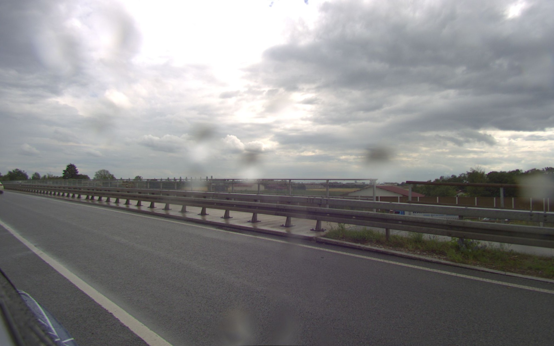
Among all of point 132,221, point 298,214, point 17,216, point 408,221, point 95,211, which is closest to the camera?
point 408,221

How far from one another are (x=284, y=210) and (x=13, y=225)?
858 cm

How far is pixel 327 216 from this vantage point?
22.6 feet

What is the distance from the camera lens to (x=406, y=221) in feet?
18.9

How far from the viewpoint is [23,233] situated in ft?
25.7

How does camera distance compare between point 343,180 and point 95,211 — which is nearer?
point 343,180

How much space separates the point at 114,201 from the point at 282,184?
40.1 feet

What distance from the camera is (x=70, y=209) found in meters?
14.1

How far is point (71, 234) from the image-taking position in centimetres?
763

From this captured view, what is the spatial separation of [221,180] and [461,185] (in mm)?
10539

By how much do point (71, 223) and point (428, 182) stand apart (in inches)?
448

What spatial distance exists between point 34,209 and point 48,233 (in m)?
8.90

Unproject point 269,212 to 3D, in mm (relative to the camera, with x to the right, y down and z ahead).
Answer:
(-99, 1090, 8081)

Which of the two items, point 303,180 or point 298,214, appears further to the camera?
point 303,180

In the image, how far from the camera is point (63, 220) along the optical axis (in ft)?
33.2

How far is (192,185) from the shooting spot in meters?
16.8

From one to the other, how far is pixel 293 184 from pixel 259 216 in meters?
2.28

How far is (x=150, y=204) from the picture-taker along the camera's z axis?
1546 cm

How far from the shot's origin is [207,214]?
432 inches

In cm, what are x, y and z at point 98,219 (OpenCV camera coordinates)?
(-638, 168, 1053)

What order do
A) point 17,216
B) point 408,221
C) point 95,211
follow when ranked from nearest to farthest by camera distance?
point 408,221 < point 17,216 < point 95,211

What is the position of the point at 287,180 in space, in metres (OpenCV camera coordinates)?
(0.63, 0.33, 12.04)

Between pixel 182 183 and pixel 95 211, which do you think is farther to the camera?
pixel 182 183
